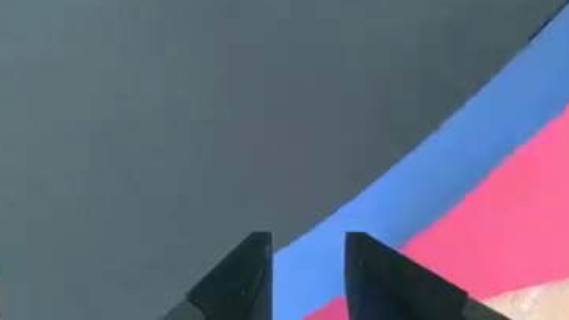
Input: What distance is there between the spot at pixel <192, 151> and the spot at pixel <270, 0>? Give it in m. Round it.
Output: 0.07 m
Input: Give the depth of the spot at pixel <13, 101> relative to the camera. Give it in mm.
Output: 202 mm
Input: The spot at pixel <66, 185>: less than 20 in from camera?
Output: Yes
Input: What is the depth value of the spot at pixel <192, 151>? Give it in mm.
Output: 183 mm
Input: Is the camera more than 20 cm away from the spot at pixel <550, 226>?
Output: No
